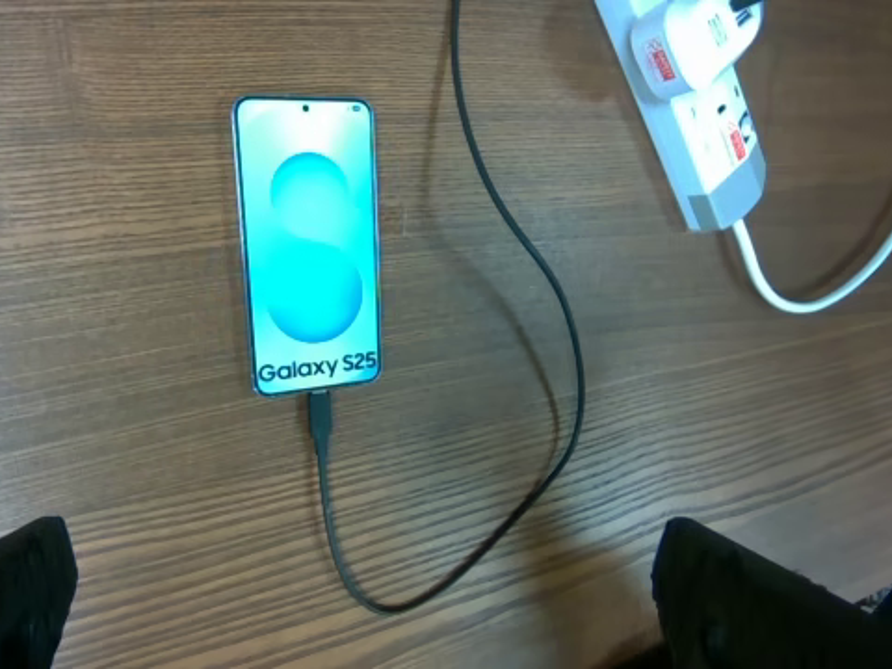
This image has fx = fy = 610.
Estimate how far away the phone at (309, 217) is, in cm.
30.3
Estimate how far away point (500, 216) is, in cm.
35.3
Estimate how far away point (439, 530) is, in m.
0.37
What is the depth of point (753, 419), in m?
0.47
